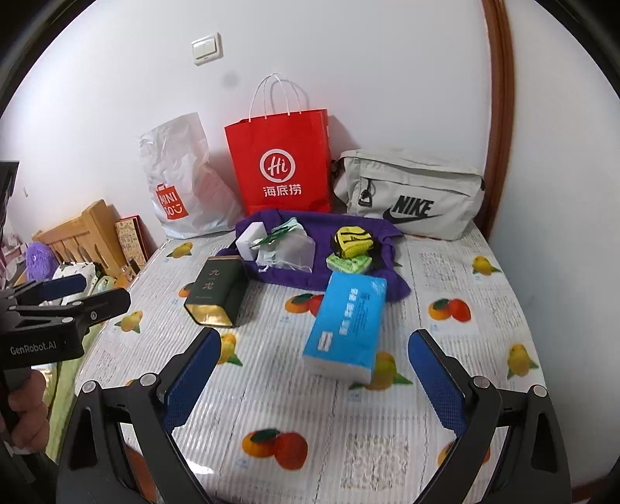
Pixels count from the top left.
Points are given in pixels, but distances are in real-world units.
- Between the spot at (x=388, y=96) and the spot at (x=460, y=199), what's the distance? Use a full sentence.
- A straight line from the spot at (x=388, y=96) to the spot at (x=460, y=199) would be 12.5 inches long.
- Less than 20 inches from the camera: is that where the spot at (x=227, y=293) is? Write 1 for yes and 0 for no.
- 1
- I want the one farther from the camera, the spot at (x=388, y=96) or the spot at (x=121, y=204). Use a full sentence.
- Between the spot at (x=121, y=204) and the spot at (x=388, y=96), the one that lies farther from the camera is the spot at (x=121, y=204).
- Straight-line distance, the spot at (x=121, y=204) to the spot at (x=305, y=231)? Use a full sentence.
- Going straight from the spot at (x=121, y=204) to the spot at (x=305, y=231) covers 33.3 inches.
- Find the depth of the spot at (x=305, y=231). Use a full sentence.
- The picture puts the spot at (x=305, y=231) at a depth of 21.2 inches.
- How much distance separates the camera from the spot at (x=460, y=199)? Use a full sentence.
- Measured from the camera, the spot at (x=460, y=199) is 18.0 inches away.
